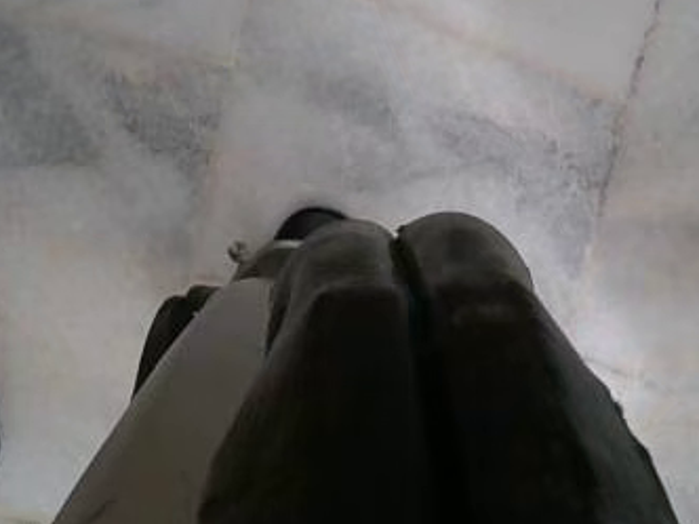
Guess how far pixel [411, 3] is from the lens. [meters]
Roughly 0.588 metres.
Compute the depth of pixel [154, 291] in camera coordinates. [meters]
0.625 metres.
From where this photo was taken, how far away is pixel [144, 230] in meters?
0.618 metres, roughly.
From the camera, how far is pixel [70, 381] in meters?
About 0.637 metres.
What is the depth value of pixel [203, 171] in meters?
I'd say 0.610 metres.
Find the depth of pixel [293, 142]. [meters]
The camera is 0.605 metres from pixel [293, 142].
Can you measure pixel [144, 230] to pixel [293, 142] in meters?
Somewhere around 0.126 metres.
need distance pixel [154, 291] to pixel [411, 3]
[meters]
Looks like 0.279 metres.
